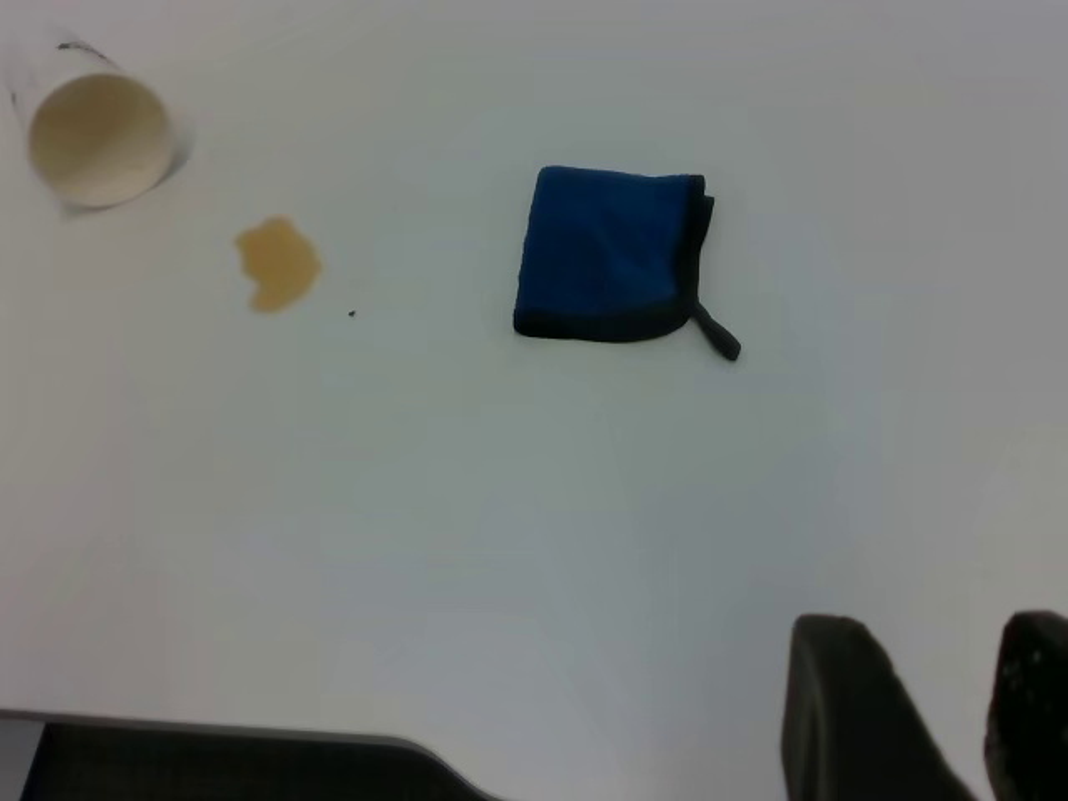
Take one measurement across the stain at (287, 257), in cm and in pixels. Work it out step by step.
Physical size ≈ 4.2 cm
Endpoints: (249, 276), (312, 245)
Apparent size = √((312 − 249)² + (276 − 245)²) = 70 px
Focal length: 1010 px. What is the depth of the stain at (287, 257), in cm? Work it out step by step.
Depth = focal length × physical size ÷ apparent size = 1010 × 4.2 ÷ 70 = 60.6 cm
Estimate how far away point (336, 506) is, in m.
0.527
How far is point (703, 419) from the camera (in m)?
0.547
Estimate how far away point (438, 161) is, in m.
0.658
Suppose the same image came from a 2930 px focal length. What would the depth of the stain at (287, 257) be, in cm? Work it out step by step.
Depth = focal length × physical size ÷ apparent size = 2930 × 4.2 ÷ 70 = 175.8 cm
